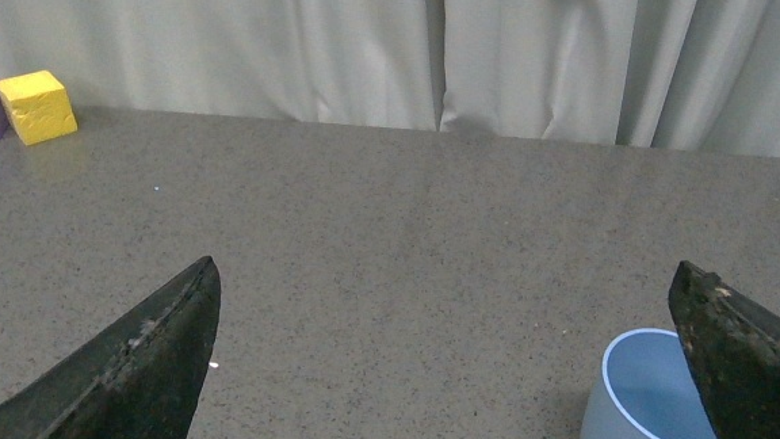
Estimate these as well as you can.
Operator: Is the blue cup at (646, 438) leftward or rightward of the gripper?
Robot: right
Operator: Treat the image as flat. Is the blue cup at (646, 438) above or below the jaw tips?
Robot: below
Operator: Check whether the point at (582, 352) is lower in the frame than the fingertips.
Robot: yes
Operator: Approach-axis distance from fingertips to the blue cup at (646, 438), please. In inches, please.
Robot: roughly 3.2 in
